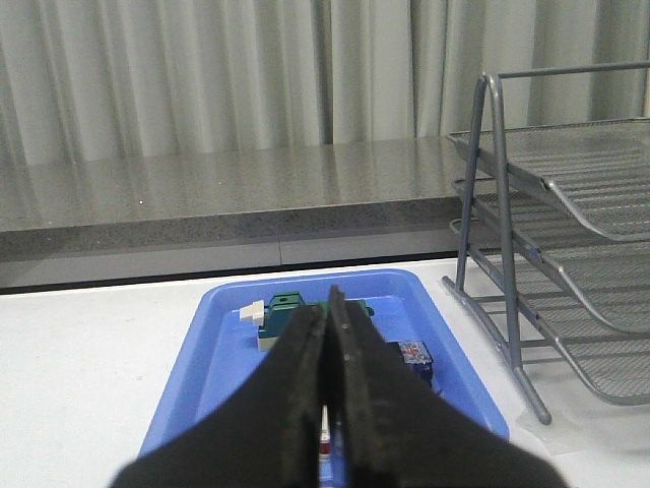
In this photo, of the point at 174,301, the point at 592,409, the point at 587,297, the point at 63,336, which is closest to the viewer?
the point at 587,297

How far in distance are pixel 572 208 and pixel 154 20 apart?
3.898 ft

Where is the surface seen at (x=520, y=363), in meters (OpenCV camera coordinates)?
(0.171, 0.125, 0.442)

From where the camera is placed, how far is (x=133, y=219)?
720 mm

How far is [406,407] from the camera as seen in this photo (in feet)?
0.238

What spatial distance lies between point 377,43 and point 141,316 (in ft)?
3.003

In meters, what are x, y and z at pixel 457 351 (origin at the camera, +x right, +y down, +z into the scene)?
(0.119, 0.117, 0.451)

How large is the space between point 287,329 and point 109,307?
2.063 ft

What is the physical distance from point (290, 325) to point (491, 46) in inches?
53.42

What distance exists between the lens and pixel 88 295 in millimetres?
704

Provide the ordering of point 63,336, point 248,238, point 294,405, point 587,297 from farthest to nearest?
point 248,238
point 63,336
point 587,297
point 294,405

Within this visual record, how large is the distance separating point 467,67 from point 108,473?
1.216 m

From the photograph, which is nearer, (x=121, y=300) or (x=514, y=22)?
(x=121, y=300)

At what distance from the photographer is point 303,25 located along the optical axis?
1.238 meters

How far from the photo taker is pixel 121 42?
1252 mm

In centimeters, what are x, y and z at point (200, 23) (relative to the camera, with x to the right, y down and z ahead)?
(-30.6, -48.3, 122.7)

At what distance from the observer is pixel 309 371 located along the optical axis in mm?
88

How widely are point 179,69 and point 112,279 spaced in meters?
0.725

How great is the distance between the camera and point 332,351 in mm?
106

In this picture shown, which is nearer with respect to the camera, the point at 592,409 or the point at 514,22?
the point at 592,409

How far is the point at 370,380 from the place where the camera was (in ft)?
0.261

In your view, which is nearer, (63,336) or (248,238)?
(63,336)

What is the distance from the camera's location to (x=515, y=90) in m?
1.313
